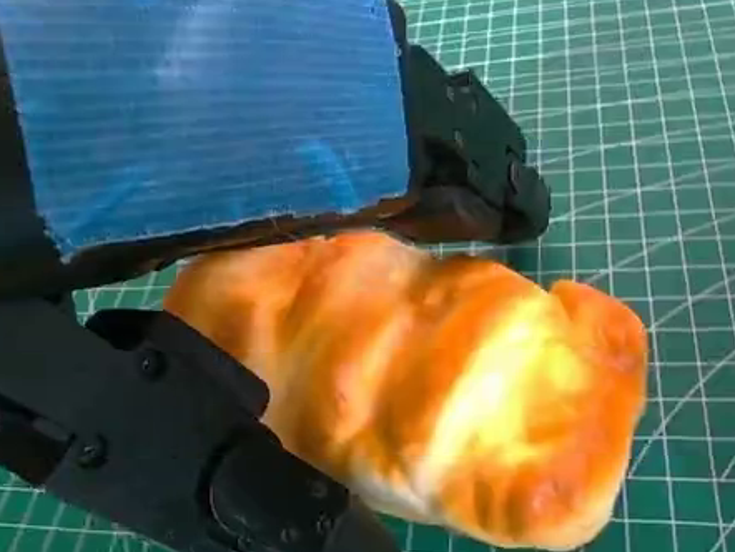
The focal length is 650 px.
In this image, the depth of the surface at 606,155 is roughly 7.8 in.
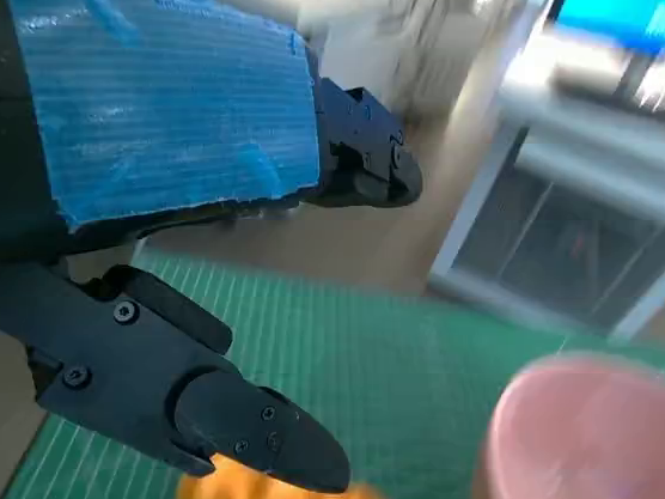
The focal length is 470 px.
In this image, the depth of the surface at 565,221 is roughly 45.7 in.
